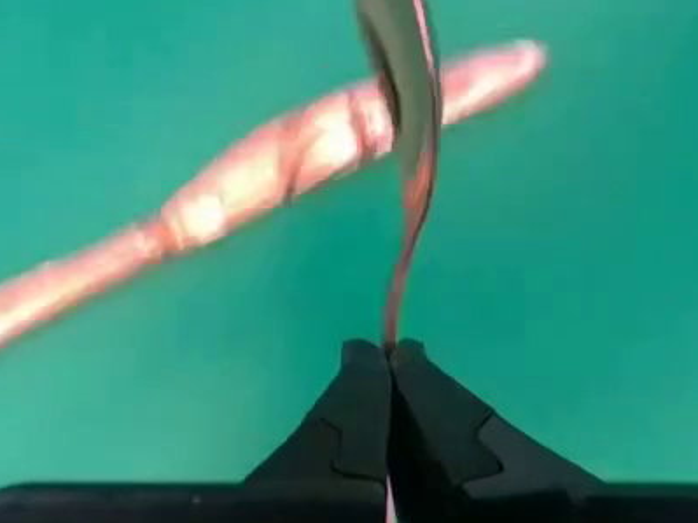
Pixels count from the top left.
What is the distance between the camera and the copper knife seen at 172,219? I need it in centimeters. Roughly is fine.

I'd say 16 cm.

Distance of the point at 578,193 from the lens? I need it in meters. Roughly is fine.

Somewhere near 0.17 m.

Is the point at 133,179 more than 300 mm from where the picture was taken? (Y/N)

N

